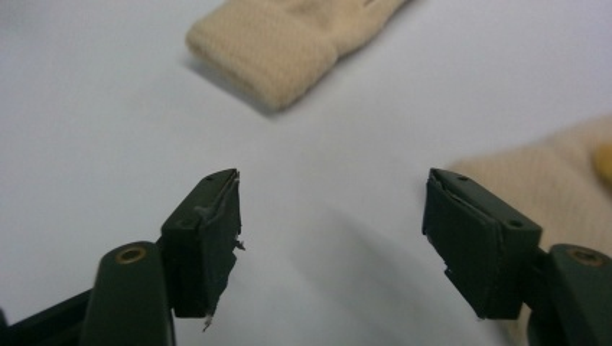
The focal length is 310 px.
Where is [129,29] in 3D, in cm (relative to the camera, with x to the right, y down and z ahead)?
(-11.8, -9.6, 20.9)

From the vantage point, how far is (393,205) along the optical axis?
143mm

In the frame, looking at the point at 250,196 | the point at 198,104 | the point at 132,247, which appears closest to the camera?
the point at 132,247

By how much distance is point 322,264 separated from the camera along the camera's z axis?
130 millimetres

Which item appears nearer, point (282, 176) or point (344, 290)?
point (344, 290)

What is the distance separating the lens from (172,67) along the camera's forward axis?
0.620 feet

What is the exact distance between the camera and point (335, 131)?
16.3 cm

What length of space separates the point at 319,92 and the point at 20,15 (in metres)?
0.22

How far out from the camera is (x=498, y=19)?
0.21m

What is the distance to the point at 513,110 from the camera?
0.17 m

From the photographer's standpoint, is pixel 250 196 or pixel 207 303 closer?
pixel 207 303

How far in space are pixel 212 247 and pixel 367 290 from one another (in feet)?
0.25

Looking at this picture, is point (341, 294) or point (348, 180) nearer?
point (341, 294)

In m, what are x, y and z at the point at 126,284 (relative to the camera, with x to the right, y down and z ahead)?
(-0.033, 0.020, 0.057)

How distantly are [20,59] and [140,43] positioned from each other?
72 mm

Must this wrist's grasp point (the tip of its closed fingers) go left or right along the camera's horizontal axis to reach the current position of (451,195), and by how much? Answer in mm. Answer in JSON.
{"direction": "right", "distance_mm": 31}

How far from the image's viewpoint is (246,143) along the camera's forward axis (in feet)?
0.52

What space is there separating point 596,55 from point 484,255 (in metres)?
0.21

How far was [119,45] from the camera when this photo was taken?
0.20m

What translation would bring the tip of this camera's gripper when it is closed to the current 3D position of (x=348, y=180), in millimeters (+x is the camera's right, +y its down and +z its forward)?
(12, -3, 37)

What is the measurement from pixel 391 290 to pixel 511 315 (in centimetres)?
5.8

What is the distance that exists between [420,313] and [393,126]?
9.1 centimetres

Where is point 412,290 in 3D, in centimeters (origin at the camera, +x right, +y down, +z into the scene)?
(4.3, 4.7, 12.5)

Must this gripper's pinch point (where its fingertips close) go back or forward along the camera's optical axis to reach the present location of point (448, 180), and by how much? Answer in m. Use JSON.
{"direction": "back", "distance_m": 0.023}

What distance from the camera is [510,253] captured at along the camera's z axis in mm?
66

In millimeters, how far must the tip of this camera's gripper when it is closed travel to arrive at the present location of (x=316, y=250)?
33

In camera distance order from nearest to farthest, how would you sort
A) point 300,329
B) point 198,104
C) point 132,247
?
1. point 132,247
2. point 300,329
3. point 198,104
